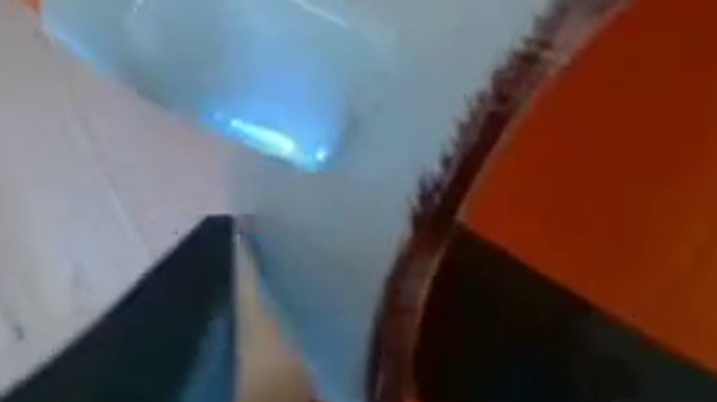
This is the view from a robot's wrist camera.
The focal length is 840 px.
[request] Distance from camera to the orange-red mug at (633, 173) minus distance to pixel (171, 68): what is it? Use cm.
[reply] roughly 7.0 cm
[request] State how much farther from the camera pixel (91, 256) is than pixel (104, 333). Use cm.
[reply] roughly 9.9 cm
[request] Let me know whether pixel (99, 204) is farther from the camera than 20 cm.
[reply] no
[request] Based on this photo, what's the distance between pixel (530, 362) and the orange-red mug at (633, 173)? Use cm.
[reply] roughly 8.5 cm
[request] Pick the nearer of pixel (29, 238) and pixel (530, 362).
[reply] pixel (530, 362)
[request] Roughly how far is pixel (29, 238) from pixel (99, 204) in the actual scene? Use cm.
[reply] roughly 1.6 cm
[request] please estimate depth for pixel (145, 344)
Use cm.
[reply] roughly 7.1 cm
[request] Pixel (171, 68) to pixel (145, 344), how far? Use cm.
[reply] roughly 2.6 cm
